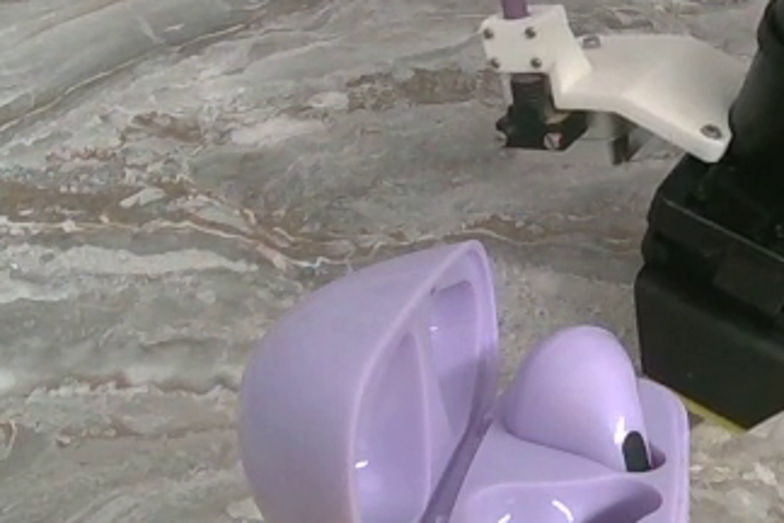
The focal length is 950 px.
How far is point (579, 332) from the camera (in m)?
0.09
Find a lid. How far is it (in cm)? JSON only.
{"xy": [366, 386], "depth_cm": 7.1}
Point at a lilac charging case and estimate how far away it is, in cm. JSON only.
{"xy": [528, 502], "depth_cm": 8.2}
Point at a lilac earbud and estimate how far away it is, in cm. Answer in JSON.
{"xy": [572, 398], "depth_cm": 8.9}
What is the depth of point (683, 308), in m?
0.27
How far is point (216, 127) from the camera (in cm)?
39.9
